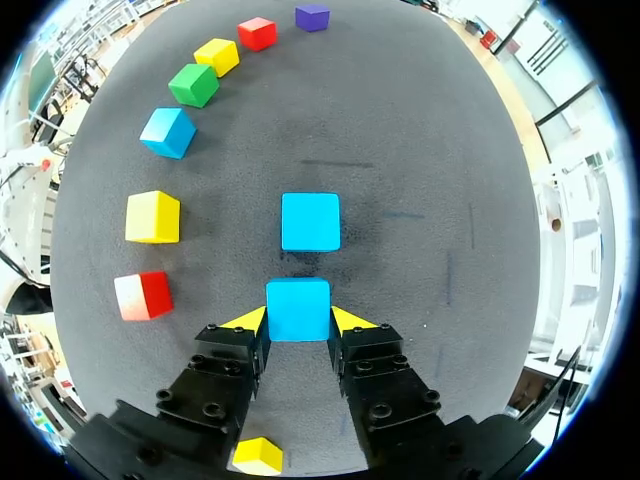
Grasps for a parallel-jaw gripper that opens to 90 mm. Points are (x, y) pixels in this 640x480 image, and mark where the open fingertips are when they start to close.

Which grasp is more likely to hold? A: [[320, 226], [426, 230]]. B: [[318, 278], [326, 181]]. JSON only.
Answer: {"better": "B", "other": "finger_hits_object"}

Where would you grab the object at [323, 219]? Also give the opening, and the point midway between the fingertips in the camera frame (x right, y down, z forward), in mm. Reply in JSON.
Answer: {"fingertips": [[267, 227], [350, 227]], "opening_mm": 51, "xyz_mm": [2, -4, 128]}

